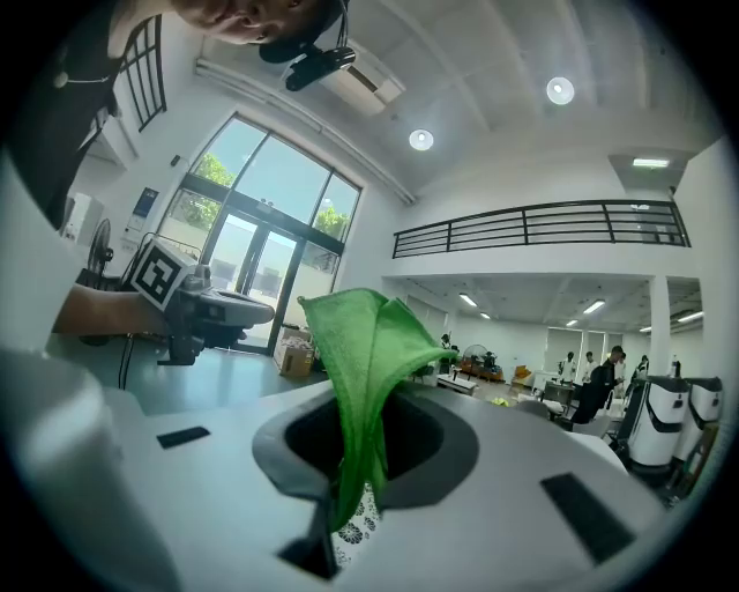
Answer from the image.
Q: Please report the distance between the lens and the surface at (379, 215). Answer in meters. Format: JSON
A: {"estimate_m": 4.166}
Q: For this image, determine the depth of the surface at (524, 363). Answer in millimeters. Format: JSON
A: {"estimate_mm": 4825}
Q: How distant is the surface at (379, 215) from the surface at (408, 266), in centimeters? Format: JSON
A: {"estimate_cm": 154.0}
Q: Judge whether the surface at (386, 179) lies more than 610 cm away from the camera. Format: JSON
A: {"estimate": false}
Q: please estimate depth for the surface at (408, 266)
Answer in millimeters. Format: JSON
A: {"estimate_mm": 3818}
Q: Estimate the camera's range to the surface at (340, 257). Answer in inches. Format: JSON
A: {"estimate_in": 151.4}
